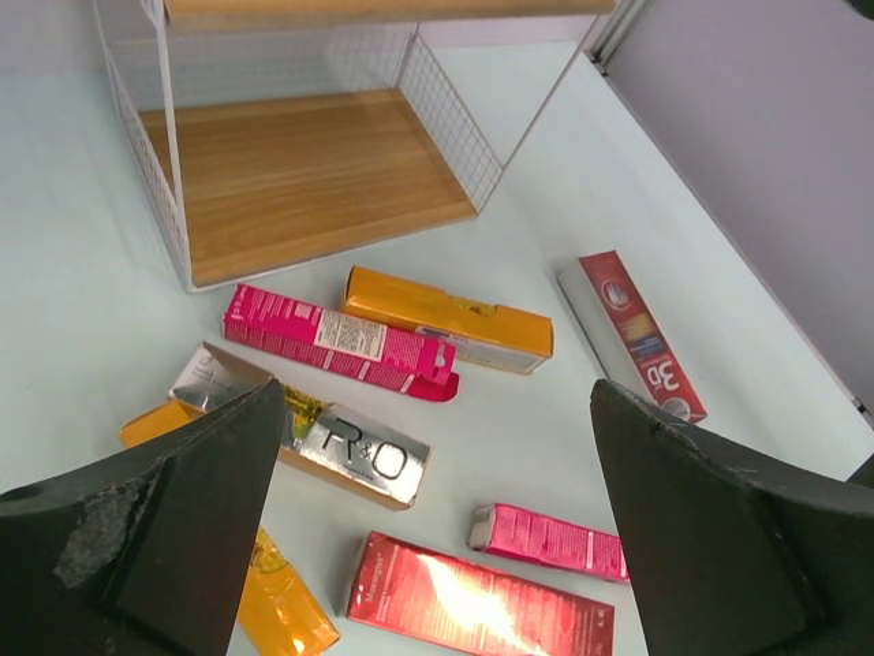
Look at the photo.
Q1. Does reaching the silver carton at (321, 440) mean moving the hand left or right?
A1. left

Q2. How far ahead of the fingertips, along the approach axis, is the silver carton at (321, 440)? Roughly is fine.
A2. 10 cm

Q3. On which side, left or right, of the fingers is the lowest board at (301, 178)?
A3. left

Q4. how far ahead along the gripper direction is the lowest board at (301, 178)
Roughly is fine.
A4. 36 cm

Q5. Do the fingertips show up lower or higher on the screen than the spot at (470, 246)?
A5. lower

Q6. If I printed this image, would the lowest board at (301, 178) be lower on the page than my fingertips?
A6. no

